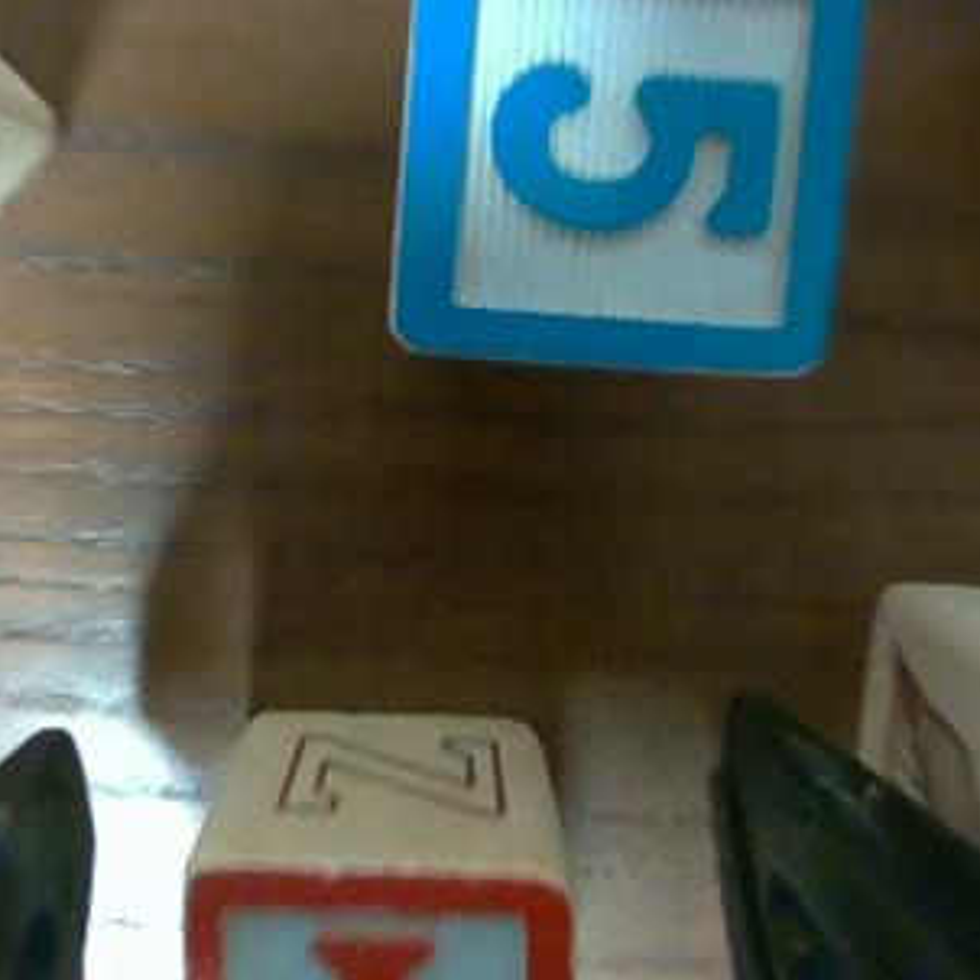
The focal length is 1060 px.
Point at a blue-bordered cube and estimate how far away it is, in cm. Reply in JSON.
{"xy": [631, 89], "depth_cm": 7.1}
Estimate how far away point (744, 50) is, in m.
0.07
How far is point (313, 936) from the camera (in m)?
0.08
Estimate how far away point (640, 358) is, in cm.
7.3
